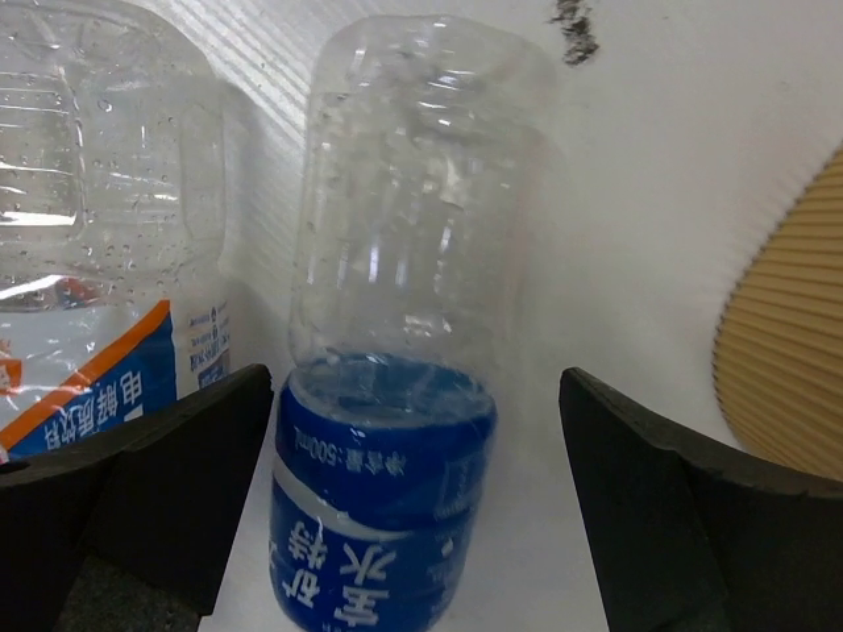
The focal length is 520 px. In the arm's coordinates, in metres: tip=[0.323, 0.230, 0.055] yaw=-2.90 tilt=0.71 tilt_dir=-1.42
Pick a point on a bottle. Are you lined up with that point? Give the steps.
Bottle: at (419, 144)
Going straight down, the gripper lands at: (412, 378)
Error right in the picture ≈ 0.003 m
Error up in the picture ≈ 0.071 m
Picture right, in the arm's axes = (cos(yaw), sin(yaw)) = (cos(-2.90), sin(-2.90)) = (-0.971, -0.239)
Picture up, in the arm's axes = (-sin(yaw), cos(yaw)) = (0.239, -0.971)
Move = error right × picture right + error up × picture up = 0.003 × (-0.971, -0.239) + 0.071 × (0.239, -0.971) = (0.014, -0.070) m
Goal = tip + move = (0.323, 0.230) + (0.014, -0.070) = (0.337, 0.160) m
Length of the move = √(0.014² + (-0.070)²) = 0.071 m
Lined up (within 0.02 m)? 0.071 ≥ 0.02, so no
